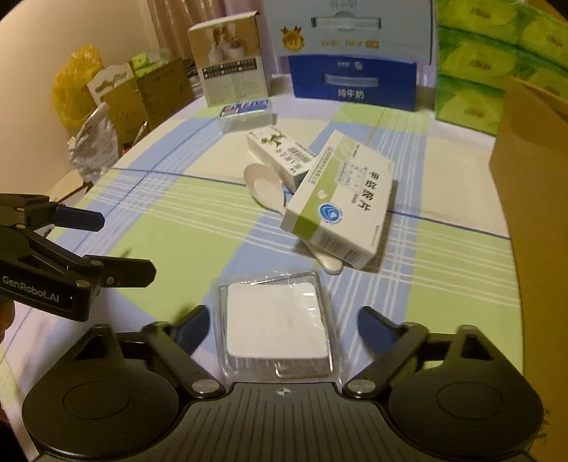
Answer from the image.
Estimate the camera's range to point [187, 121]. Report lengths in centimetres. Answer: 47.1
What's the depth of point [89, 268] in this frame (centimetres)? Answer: 11.2
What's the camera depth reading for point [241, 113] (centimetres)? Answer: 37.2
